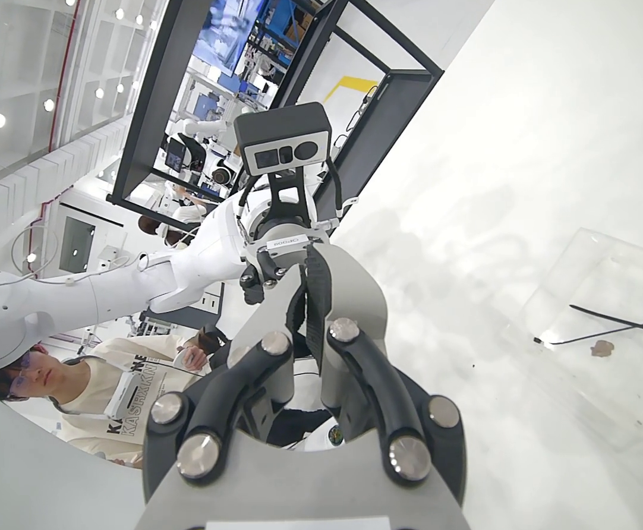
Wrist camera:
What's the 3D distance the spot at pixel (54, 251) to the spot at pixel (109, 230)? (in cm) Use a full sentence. Measured point to point, the spot at pixel (54, 251) and the spot at pixel (109, 230) are 86.3 cm apart.
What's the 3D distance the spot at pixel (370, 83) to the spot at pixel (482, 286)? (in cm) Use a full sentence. Measured point to point, the spot at pixel (370, 83) and the spot at pixel (482, 286) are 233.0 cm apart.
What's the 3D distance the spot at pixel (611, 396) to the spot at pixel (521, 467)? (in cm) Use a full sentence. Measured point to point, the spot at pixel (611, 396) and the spot at pixel (521, 467) are 8.1 cm apart.
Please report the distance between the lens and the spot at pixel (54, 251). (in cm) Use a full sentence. The distance between the lens and the spot at pixel (54, 251) is 389.9 cm.
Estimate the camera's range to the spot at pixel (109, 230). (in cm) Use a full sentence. The camera sees the spot at pixel (109, 230) at a depth of 393.8 cm.
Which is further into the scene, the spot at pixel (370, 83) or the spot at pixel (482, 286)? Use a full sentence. Seen from the camera, of the spot at pixel (370, 83) and the spot at pixel (482, 286) the further one is the spot at pixel (370, 83).
